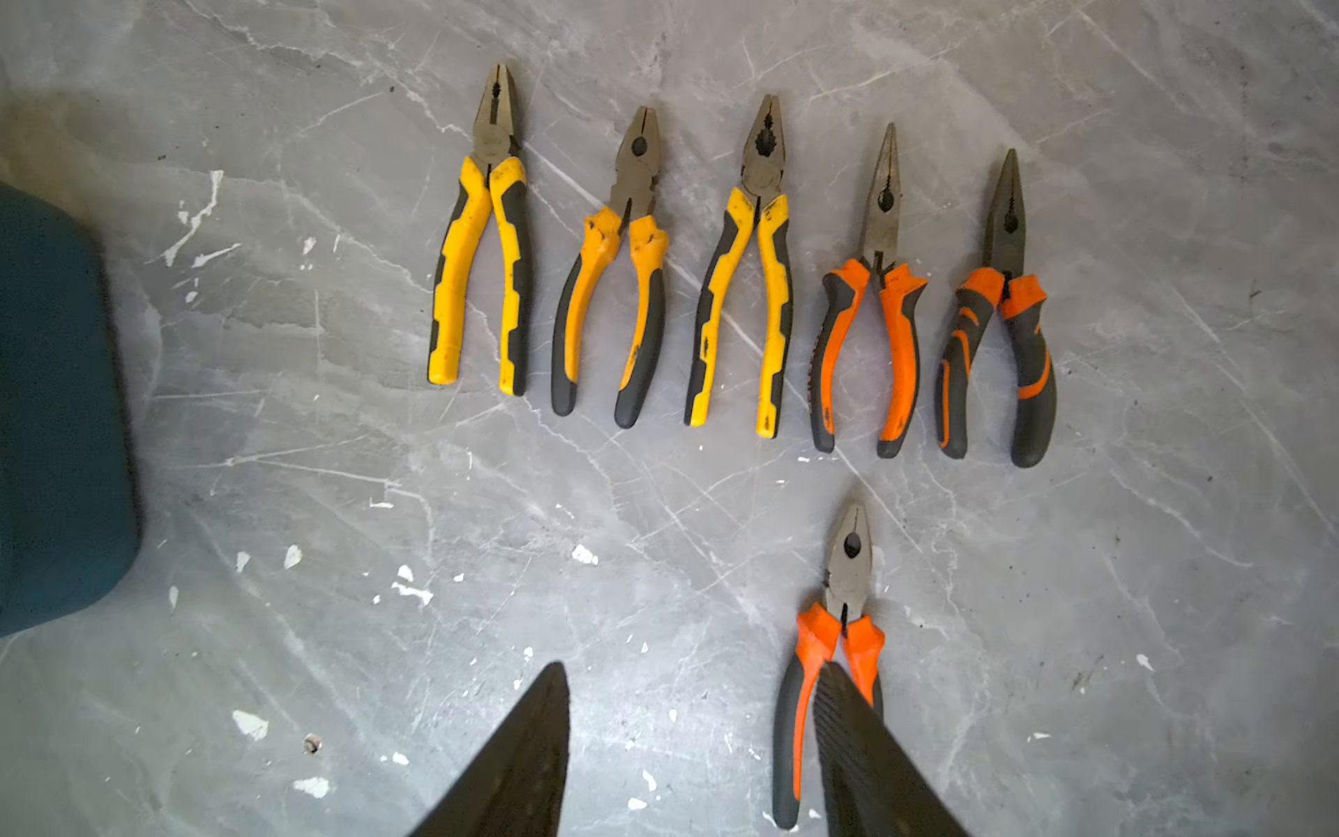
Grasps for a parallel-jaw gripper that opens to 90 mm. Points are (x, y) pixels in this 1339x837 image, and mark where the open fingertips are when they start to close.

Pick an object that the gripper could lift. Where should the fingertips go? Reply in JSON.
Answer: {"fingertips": [[799, 285], [930, 297]]}

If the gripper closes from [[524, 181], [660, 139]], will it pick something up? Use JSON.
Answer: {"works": false, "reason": "off_balance"}

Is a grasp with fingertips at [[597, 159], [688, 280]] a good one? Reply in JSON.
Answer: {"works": true}

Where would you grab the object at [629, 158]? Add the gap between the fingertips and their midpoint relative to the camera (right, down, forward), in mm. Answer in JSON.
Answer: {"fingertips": [[561, 256], [685, 278]], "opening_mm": 71, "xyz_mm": [-34, -81, 267]}

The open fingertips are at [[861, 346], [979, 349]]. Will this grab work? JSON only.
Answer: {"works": false, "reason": "blocked"}

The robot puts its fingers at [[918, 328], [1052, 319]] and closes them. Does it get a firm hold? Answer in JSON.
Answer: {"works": true}

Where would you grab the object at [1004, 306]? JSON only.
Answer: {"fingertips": [[931, 306], [1048, 311]]}

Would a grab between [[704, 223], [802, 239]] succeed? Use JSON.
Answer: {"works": true}

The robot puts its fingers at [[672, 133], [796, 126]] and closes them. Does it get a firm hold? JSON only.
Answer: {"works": false, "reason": "off_balance"}

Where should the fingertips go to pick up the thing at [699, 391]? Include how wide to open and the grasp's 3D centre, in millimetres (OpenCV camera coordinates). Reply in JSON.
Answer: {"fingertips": [[682, 289], [800, 269]], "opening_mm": 67, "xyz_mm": [33, -75, 266]}

